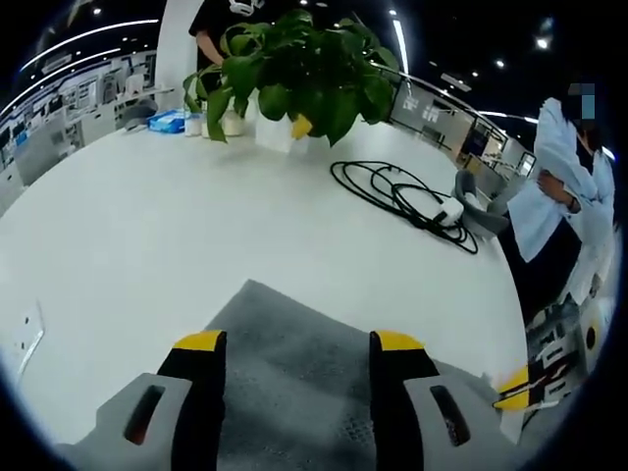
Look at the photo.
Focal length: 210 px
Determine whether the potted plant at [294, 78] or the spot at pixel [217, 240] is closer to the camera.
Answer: The spot at pixel [217, 240]
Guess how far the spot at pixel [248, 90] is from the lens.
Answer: About 9.5 in
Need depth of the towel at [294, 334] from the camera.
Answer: About 5.8 in
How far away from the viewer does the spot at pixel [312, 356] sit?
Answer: About 5.4 in
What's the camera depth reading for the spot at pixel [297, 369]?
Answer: About 5.0 in
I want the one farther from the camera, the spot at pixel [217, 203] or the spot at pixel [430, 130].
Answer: The spot at pixel [430, 130]
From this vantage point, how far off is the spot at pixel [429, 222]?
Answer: About 11.6 in
